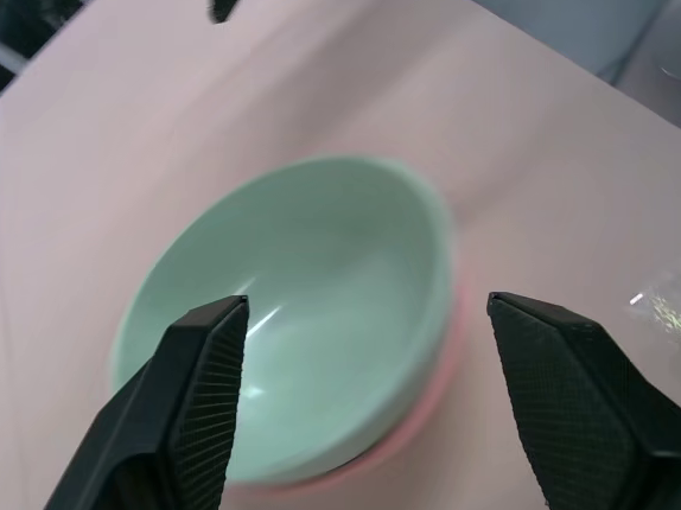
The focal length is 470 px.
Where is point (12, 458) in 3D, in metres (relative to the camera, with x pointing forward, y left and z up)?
(0.296, 0.217, -0.135)

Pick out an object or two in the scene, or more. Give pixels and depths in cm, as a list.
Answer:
- pink bowl (415, 427): 17.1 cm

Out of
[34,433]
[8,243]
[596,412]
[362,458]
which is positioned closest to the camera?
[596,412]

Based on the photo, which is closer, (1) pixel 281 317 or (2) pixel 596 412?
(2) pixel 596 412

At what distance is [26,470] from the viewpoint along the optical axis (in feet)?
0.94

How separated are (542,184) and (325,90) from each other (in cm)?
16.1

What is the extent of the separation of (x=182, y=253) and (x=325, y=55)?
0.18 m

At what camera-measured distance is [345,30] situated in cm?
33.1

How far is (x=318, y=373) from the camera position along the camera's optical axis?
0.689 feet

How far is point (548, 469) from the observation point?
0.247 feet

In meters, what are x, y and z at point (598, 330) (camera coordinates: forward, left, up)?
(0.074, -0.041, -0.012)

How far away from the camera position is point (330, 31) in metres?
0.34

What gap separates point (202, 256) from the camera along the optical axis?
23.0 cm

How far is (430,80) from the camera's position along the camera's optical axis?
0.28 metres

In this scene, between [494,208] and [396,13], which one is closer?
[494,208]

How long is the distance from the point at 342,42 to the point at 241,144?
9.9 centimetres

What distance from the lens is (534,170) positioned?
221 mm

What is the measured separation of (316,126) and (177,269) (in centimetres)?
13.3
